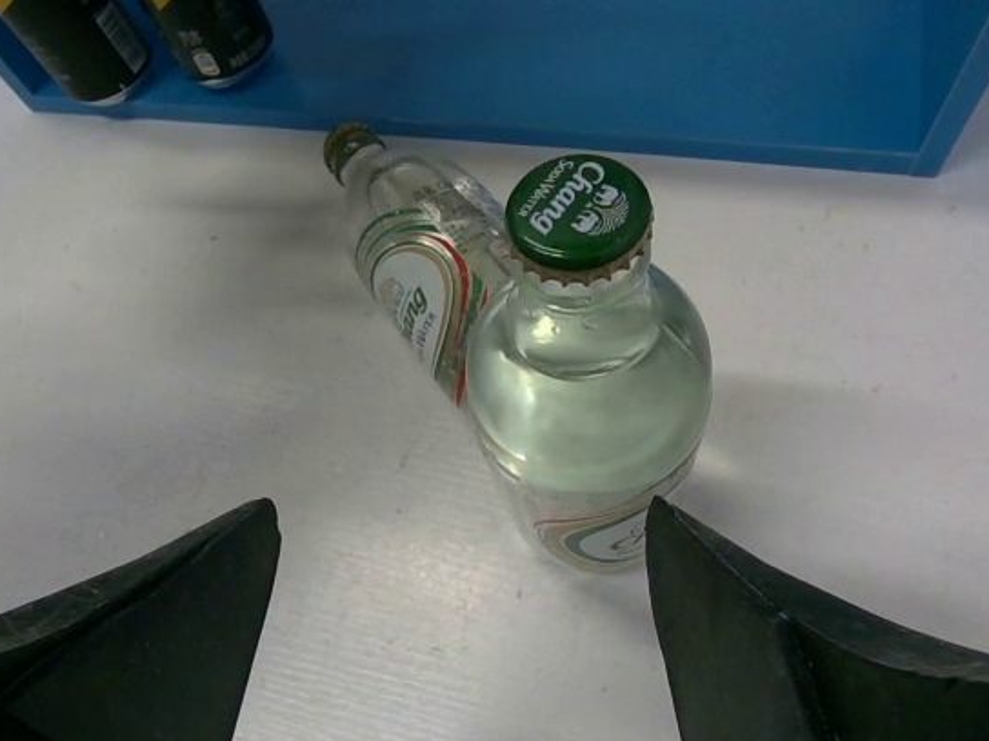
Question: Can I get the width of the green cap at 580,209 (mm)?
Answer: 27 mm

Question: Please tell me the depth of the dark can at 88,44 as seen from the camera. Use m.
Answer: 0.377 m

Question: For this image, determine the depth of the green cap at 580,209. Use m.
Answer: 0.132 m

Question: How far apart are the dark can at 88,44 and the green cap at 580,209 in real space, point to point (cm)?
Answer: 37.5 cm

